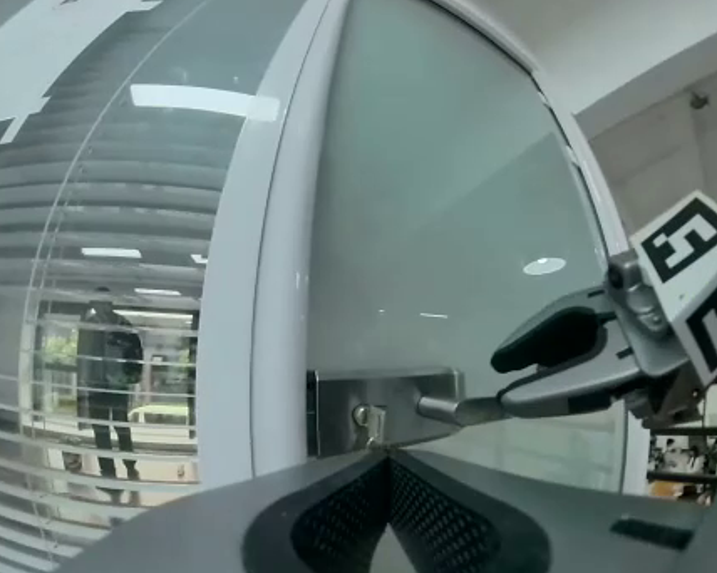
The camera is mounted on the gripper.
The estimated depth of the spot at (572, 170) from the camera is 69.8 cm.
The actual distance between the spot at (567, 124) and the spot at (563, 312) is close to 112.9 cm.
The straight-line distance between the spot at (572, 170) and the spot at (533, 334) is 91.7 cm.
The distance from the spot at (553, 340) to the spot at (553, 320) is 2.0 cm.
Depth comparison of the spot at (557, 121) and the spot at (553, 320): the farther is the spot at (557, 121).
Weighing the spot at (563, 312) against the spot at (567, 124) for camera distance, the nearer is the spot at (563, 312).
The spot at (533, 334) is at a depth of 18.9 cm.
